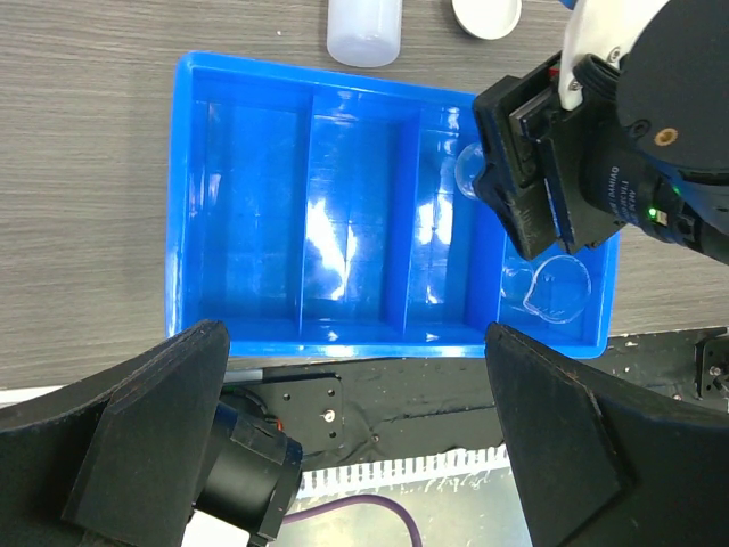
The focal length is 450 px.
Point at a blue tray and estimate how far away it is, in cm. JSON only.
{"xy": [325, 234], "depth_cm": 39.4}
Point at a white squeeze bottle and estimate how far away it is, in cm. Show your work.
Location: (362, 27)
Opposite edges: (327, 33), (400, 33)
Span in pixels = 400 - 327 = 73 px
Physical span ~ 5.7 cm
Depth = focal length * physical span / span in pixels = 450 * 5.7 / 73 = 35.1 cm
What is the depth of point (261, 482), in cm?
26.8
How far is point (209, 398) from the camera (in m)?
0.130
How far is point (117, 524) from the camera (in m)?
0.082
